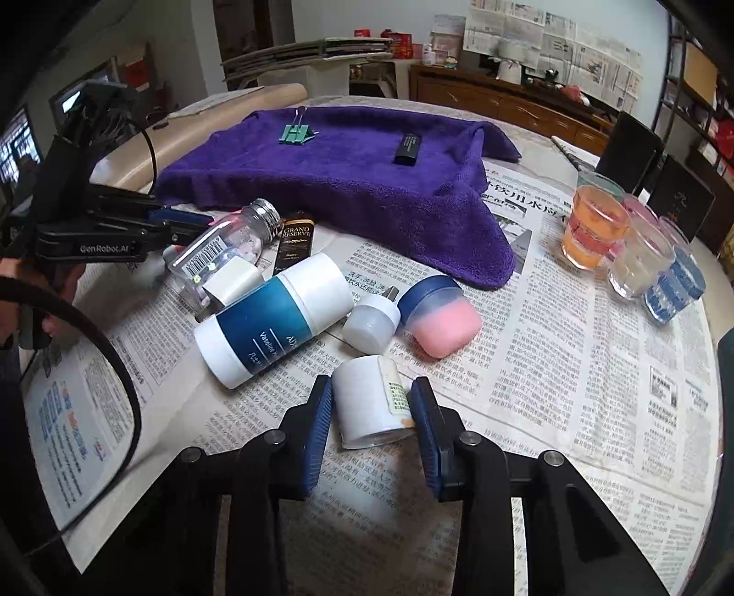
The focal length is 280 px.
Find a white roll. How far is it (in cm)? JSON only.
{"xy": [373, 411], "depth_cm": 9.4}
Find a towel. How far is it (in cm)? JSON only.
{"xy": [426, 210], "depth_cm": 15.6}
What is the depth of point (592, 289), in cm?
16.2
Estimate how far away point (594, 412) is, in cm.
11.1
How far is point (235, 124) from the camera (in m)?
0.40
